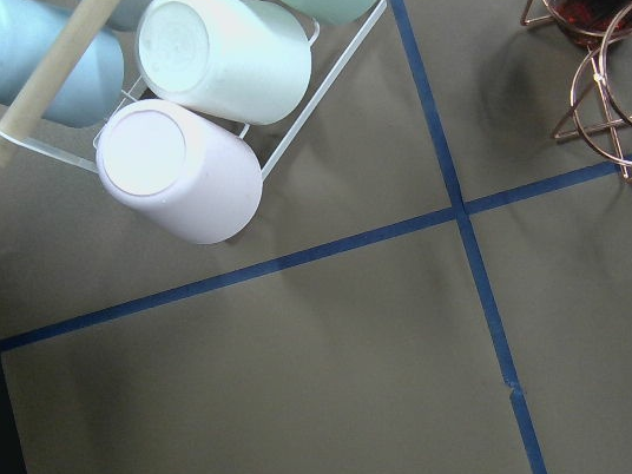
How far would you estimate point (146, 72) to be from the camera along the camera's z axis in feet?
0.959

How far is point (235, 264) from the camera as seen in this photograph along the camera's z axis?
436 mm

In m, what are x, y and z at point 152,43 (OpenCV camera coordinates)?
(-0.083, -0.099, 0.288)

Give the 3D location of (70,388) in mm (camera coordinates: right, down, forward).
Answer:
(-201, 124, 453)

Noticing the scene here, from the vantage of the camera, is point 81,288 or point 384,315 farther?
point 81,288

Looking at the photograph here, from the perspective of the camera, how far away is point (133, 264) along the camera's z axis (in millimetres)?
452

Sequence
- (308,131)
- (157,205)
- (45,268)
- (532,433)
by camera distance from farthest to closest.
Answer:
(45,268), (308,131), (532,433), (157,205)

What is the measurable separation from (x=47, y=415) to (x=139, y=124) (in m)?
0.299

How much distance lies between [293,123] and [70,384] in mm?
279

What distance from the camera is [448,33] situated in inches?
16.52

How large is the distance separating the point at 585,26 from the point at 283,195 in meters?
0.243

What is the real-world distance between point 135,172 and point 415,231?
215 millimetres

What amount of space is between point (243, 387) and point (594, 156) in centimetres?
31.5

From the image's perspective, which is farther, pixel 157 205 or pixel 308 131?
pixel 308 131

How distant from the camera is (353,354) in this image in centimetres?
41.3

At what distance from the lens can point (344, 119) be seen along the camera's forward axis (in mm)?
429

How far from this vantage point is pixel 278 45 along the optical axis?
0.313 metres

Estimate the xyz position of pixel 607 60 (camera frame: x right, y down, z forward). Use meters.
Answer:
(0.213, -0.129, 0.396)

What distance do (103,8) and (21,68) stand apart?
0.220 feet

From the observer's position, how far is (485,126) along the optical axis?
0.409 m

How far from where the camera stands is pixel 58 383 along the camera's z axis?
0.455m

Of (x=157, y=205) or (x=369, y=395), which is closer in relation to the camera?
(x=157, y=205)

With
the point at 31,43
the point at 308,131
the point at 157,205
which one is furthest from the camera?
the point at 308,131
